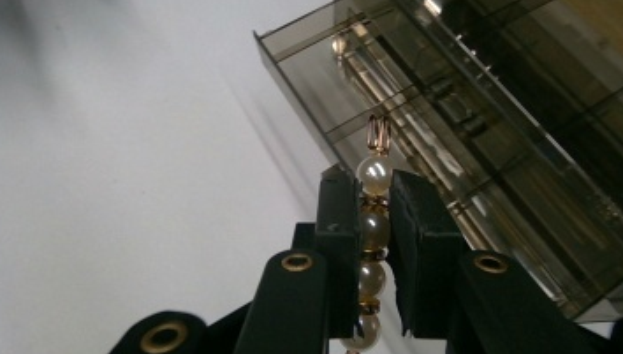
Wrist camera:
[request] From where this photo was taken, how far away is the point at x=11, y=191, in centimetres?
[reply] Maybe 27.5 cm.
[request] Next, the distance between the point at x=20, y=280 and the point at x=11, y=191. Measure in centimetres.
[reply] Straight line: 6.6 cm.
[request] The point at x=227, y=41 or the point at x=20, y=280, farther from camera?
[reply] That's the point at x=227, y=41.
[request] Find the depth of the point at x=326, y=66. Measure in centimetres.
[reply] It's roughly 30.2 cm from the lens.
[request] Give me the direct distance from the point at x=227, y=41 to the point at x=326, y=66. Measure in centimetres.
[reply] approx 8.5 cm
